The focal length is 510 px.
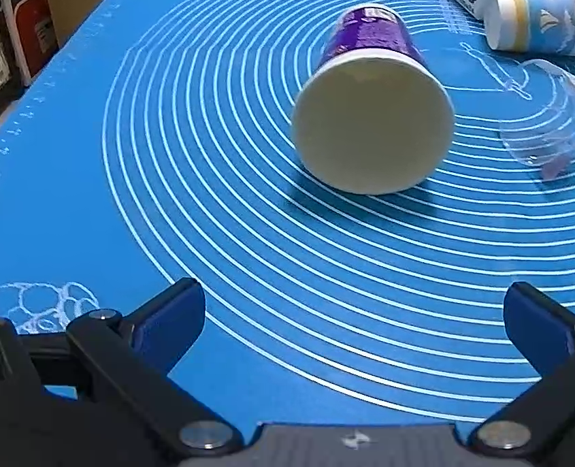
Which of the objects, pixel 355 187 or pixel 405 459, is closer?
pixel 405 459

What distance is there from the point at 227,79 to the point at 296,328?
201 mm

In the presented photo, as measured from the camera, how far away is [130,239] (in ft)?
0.829

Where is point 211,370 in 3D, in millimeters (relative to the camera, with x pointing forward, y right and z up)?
(206, -33, -57)

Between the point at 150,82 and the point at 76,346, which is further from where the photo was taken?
the point at 150,82

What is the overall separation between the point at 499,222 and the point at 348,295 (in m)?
0.094

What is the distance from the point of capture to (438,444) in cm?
6.0

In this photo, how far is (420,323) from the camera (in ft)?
0.713

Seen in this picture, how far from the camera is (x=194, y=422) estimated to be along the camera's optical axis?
0.068m

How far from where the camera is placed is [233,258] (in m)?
0.245

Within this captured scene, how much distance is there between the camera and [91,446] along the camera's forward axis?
0.059m

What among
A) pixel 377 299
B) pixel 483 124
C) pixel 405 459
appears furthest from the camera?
pixel 483 124

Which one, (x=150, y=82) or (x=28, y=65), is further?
(x=28, y=65)

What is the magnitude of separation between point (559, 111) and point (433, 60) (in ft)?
0.347

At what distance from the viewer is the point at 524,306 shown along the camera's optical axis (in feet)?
0.403

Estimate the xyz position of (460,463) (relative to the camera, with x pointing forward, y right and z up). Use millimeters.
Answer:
(56, 20, -29)

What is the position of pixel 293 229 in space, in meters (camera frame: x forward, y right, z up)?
(0.255, 0.003, 0.002)

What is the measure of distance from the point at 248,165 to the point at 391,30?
0.111 metres

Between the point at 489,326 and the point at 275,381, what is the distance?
97 millimetres

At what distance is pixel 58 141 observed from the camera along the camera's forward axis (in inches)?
12.03

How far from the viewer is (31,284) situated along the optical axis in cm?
23.4

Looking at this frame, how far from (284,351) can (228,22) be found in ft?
1.001

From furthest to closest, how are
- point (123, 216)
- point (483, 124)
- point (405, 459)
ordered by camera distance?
point (483, 124), point (123, 216), point (405, 459)
